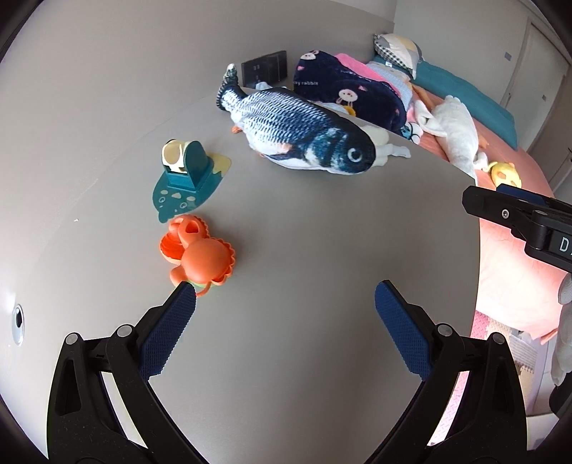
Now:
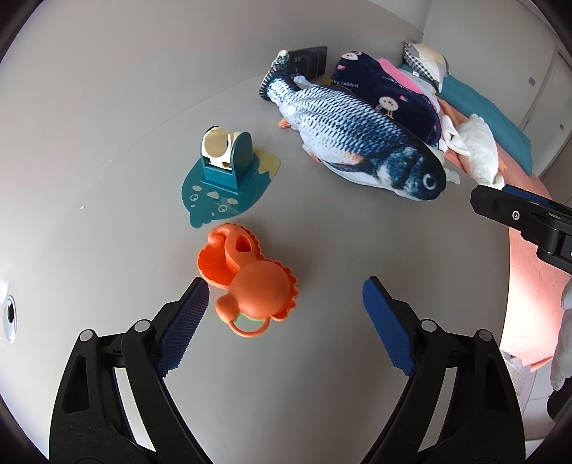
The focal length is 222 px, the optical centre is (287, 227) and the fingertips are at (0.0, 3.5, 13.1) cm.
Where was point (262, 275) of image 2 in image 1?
[204, 248]
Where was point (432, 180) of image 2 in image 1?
[358, 153]
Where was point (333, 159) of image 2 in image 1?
[270, 152]
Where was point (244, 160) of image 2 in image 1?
[200, 164]
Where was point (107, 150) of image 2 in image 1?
[92, 170]
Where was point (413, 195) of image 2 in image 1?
[342, 170]
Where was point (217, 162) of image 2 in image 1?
[176, 168]
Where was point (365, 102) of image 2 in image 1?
[299, 97]
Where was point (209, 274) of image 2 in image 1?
[169, 255]
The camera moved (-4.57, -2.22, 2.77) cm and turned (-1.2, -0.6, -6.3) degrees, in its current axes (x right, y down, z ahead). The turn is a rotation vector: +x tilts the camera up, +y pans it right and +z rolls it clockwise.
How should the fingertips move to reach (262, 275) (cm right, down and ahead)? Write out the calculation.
Match in image 1: (204, 248)
Lens distortion: too large to triangulate
Depth by eye ≈ 12.7 cm
Right of the camera = (x − centre x) × depth ÷ focal length = (262 − 287) × 12.7 ÷ 222 = -1.4 cm
Down from the camera = (y − centre y) × depth ÷ focal length = (275 − 227) × 12.7 ÷ 222 = 2.7 cm
From the fingertips = (right, down, depth) − fingertips = (-1.4, 2.7, 12.7) − (0.0, 3.5, 13.1) = (-1.4, -0.8, -0.4) cm
If I closed now, would that point be between the fingertips? yes
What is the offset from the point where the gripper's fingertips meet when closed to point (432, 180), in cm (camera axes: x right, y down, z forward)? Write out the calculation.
Match in image 1: (358, 153)
Lens distortion: too large to triangulate
Depth by eye ≈ 14.5 cm
Right of the camera ≈ 11.5 cm
Down from the camera ≈ -3.7 cm
From the fingertips = (right, down, depth) − fingertips = (11.5, -3.7, 14.5) − (0.0, 3.5, 13.1) = (11.5, -7.2, 1.4) cm
If I closed now, would that point be between the fingertips? no
